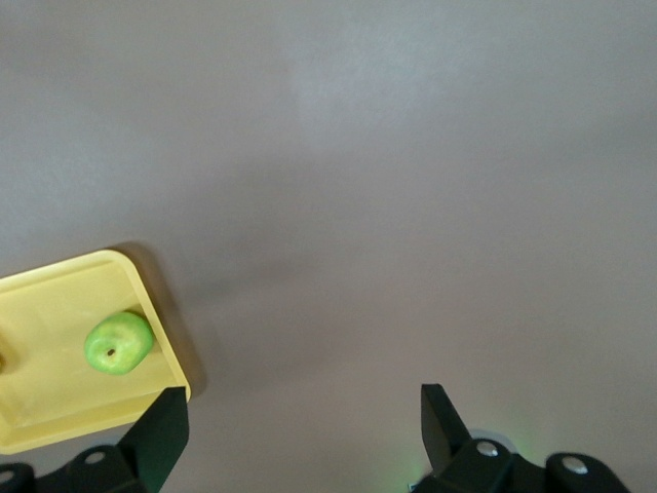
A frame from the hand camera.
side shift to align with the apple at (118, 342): left 26 cm
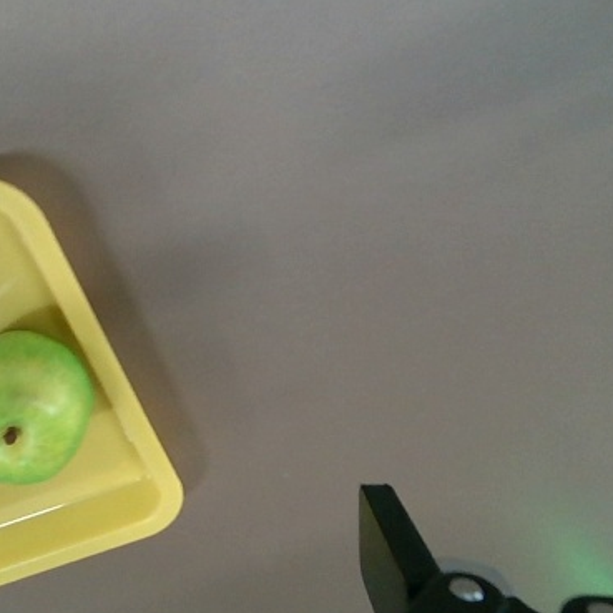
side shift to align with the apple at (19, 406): left 9 cm
